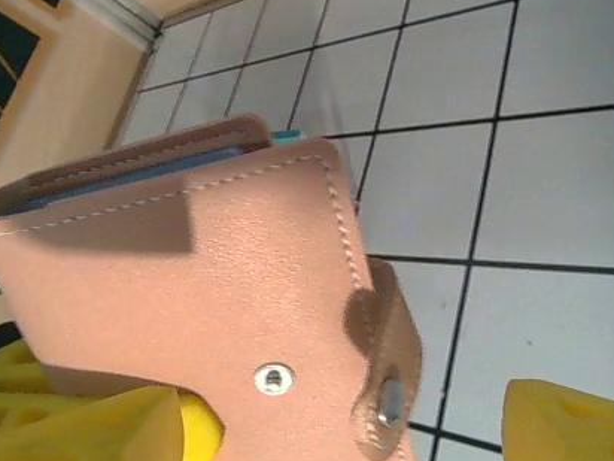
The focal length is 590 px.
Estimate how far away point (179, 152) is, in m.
0.125
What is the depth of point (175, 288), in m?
0.122
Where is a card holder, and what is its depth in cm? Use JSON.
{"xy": [218, 279], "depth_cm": 12.1}
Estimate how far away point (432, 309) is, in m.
0.362
